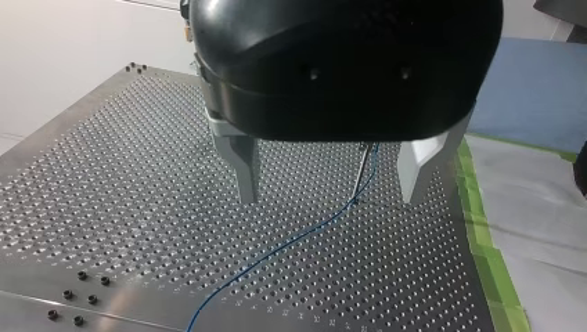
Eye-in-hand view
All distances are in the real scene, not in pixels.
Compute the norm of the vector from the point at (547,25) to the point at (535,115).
Approximately 49.7 centimeters

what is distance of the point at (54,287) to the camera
Approximately 50.8 centimeters

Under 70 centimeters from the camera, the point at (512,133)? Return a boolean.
False

